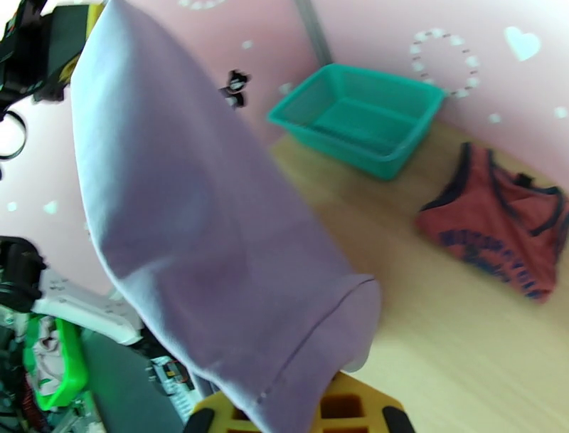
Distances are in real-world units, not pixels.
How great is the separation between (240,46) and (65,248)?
0.662 metres

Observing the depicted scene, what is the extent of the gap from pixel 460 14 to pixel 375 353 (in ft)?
2.031

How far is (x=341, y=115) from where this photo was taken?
2.430ft

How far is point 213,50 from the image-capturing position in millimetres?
597

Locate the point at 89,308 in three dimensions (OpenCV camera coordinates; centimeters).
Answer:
(-30.3, 12.5, 35.0)

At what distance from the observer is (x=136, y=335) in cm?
40.7

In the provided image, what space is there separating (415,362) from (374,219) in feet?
0.896

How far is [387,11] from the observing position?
0.498 m

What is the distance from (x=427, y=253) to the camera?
48.0cm

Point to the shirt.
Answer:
(206, 235)

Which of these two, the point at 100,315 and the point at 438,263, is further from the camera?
the point at 438,263

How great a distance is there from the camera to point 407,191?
22.01 inches

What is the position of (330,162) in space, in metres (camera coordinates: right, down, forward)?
(0.083, -0.138, 0.669)

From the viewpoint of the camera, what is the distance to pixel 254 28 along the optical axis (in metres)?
0.618

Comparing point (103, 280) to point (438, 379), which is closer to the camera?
point (438, 379)

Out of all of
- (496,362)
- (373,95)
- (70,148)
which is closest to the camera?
(496,362)

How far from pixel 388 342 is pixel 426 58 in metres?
0.574

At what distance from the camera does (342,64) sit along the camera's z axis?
763 millimetres

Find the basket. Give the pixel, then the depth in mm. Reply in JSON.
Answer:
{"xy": [355, 117], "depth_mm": 719}
